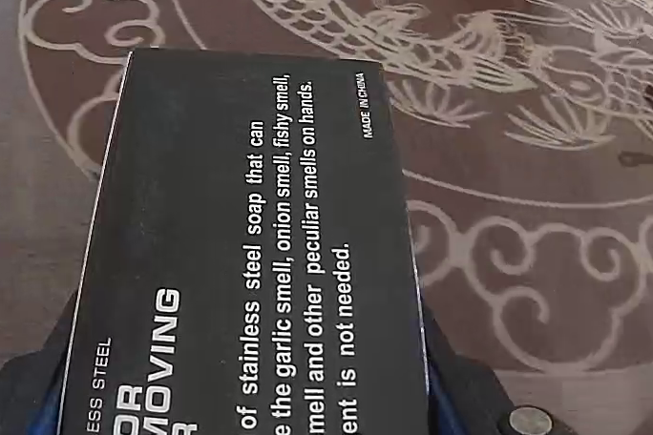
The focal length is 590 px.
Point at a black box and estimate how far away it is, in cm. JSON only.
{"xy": [243, 396], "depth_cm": 8.5}
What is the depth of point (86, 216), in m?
0.145
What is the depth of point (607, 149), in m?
0.163
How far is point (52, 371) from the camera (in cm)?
8.8
